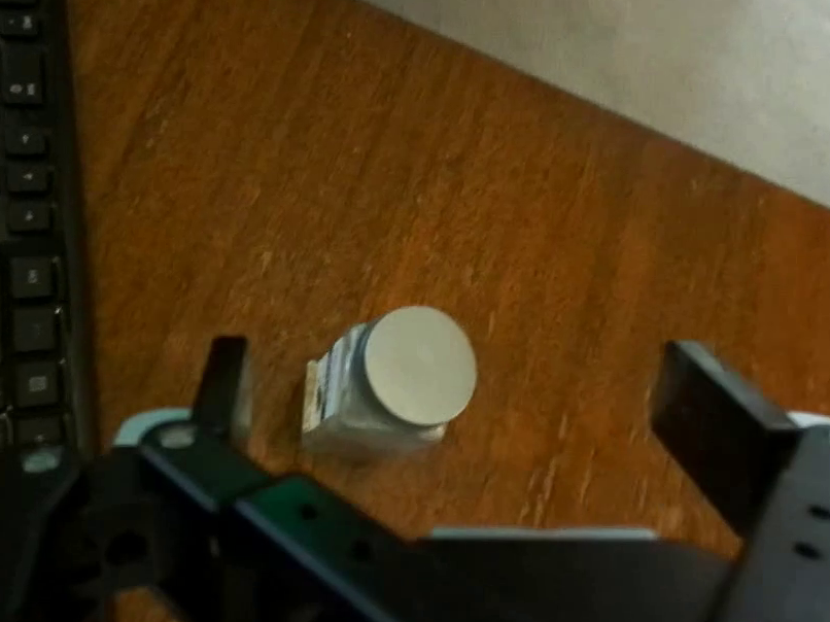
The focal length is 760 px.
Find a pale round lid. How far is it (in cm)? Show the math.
Position in the image: (418, 356)
Edges: (393, 311), (448, 420)
Size in the image = sqrt((448 - 393)**2 + (420 - 311)**2) = 122 px
Actual size ~ 4.2 cm
Distance from the camera = focal length * actual size / size in the image = 760 * 4.2 / 122 = 26.2 cm
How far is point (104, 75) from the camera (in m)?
0.390
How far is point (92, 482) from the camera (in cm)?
11.1
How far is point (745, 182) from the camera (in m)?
0.453
